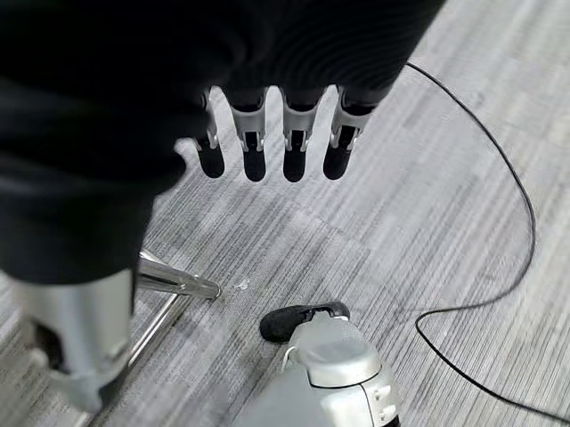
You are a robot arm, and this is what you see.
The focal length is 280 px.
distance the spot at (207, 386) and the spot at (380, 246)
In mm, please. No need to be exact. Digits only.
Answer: 478
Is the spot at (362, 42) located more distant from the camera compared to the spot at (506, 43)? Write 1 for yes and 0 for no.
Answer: 0
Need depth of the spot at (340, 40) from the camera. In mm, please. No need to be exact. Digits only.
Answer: 69
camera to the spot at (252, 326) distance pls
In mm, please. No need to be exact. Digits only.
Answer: 600
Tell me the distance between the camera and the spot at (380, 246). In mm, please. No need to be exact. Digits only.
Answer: 641
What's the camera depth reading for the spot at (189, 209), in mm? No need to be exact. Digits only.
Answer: 671
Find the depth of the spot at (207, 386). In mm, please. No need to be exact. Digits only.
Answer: 577
